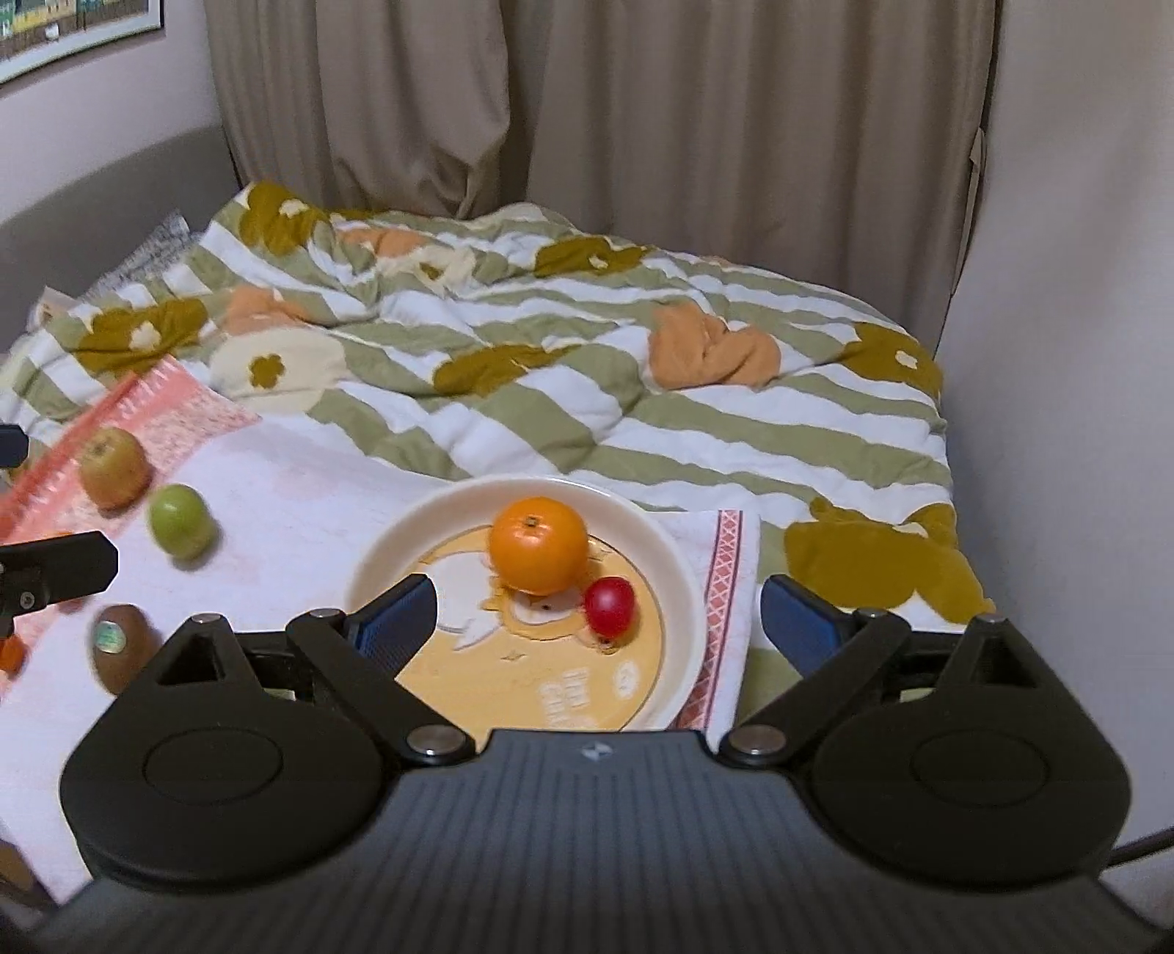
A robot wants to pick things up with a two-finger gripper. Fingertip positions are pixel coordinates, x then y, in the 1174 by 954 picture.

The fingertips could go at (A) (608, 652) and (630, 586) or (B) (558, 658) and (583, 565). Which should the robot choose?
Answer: A

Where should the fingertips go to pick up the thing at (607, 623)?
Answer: [[567, 643], [643, 582]]

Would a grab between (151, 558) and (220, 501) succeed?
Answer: Yes

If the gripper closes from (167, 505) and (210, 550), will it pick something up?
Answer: Yes

